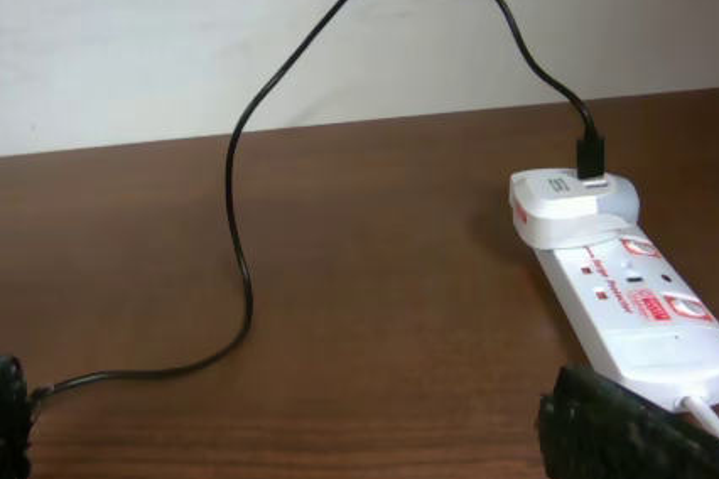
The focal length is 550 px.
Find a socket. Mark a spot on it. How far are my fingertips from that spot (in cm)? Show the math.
Where the fingertips would meet: pixel (291, 386), depth ≈ 9.5 cm
Socket: pixel (627, 297), depth ≈ 29.2 cm
Forward = object depth - fingertip depth = 29.2 - 9.5 = 19.7 cm
Right of the fingertips ≈ 18.0 cm
Down from the fingertips ≈ 2.6 cm
Total distance = √(forward² + right² + down²) = √(19.7² + 18.0² + 2.6²) = 26.8 cm
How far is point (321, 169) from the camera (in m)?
0.53
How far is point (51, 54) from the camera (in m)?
0.61
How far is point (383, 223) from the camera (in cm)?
43.2
